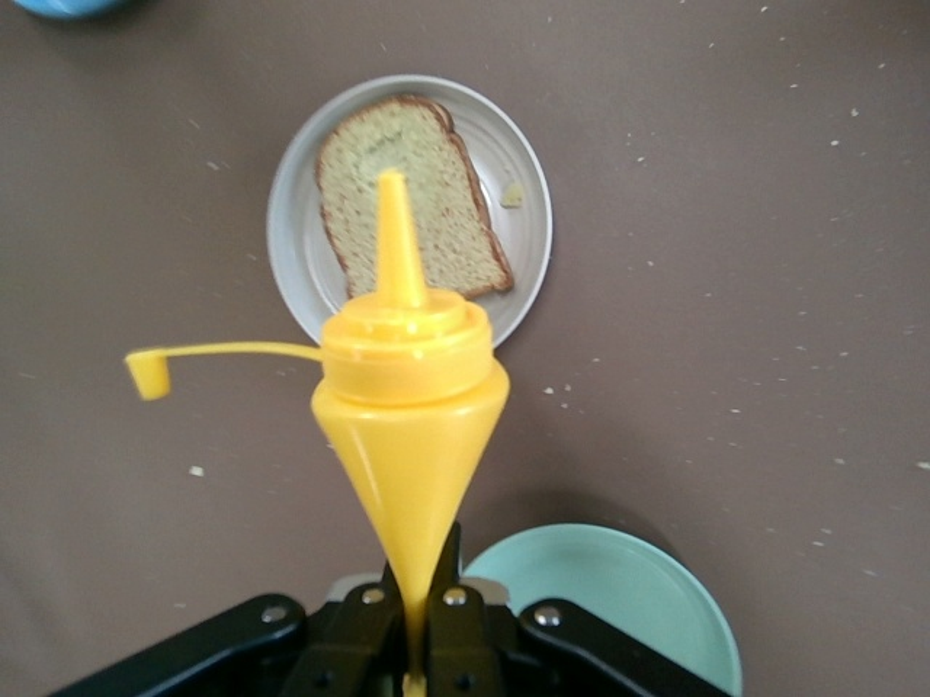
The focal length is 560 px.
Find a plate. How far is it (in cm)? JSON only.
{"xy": [596, 567], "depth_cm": 38.1}
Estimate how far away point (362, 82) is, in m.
0.40
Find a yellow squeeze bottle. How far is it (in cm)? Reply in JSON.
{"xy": [411, 392], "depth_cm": 11.2}
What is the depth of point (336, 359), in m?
0.11
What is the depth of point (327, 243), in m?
0.39
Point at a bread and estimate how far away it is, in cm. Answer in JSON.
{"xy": [404, 134], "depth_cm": 36.8}
